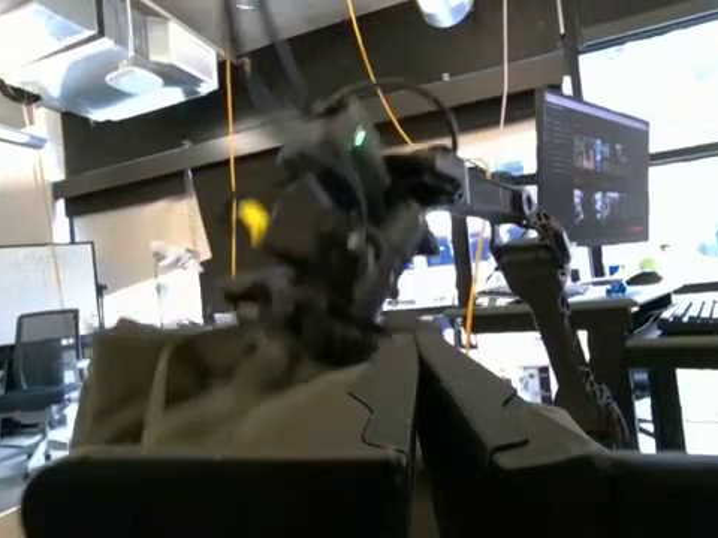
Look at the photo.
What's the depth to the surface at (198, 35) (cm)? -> 340.6 cm
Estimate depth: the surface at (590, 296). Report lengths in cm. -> 111.5 cm
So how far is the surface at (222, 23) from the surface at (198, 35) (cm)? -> 19.4 cm
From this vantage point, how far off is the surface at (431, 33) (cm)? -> 319.5 cm
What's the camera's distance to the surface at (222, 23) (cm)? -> 336.8 cm
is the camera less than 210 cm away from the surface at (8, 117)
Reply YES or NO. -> NO
